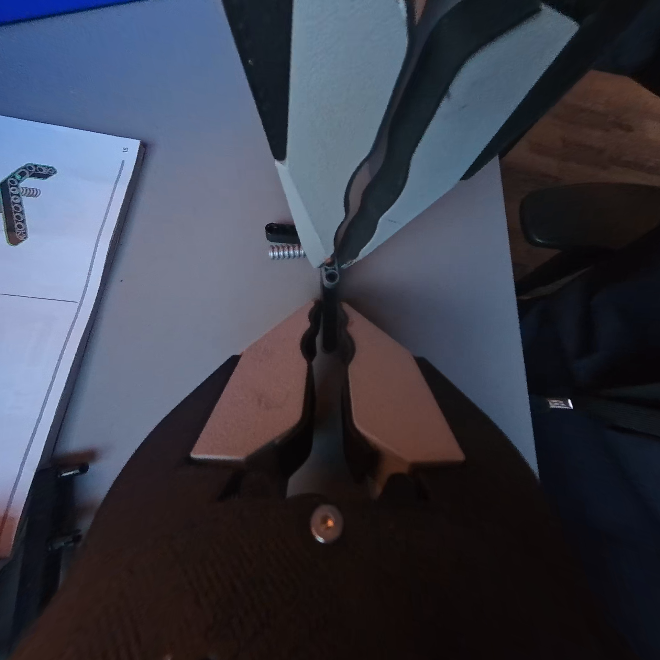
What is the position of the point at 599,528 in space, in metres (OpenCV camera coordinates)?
(0.178, 0.131, 0.183)

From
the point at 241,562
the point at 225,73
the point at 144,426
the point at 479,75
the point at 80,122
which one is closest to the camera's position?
the point at 241,562

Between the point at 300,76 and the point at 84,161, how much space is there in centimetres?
15.7

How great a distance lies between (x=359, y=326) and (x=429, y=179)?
2.22 inches

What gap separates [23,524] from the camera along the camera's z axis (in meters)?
0.109

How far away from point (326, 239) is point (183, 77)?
16.7 centimetres

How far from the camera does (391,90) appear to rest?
0.066m

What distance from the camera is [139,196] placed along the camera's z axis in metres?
0.152

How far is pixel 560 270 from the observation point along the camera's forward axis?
1.446 feet

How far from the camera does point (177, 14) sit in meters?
0.186

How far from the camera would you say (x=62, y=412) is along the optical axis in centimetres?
12.2

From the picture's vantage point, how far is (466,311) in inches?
6.78

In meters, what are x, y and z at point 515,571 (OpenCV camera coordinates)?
(0.030, 0.039, 0.044)

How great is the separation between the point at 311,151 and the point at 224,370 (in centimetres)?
7.0

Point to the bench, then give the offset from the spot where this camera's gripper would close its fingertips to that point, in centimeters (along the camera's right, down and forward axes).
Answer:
(200, 200), offset (-7.4, -5.9, 0.6)

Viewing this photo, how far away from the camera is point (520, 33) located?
6.1 cm

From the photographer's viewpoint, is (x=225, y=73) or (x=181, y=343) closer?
(x=181, y=343)

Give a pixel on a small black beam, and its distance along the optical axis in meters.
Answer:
(329, 314), 0.146 meters
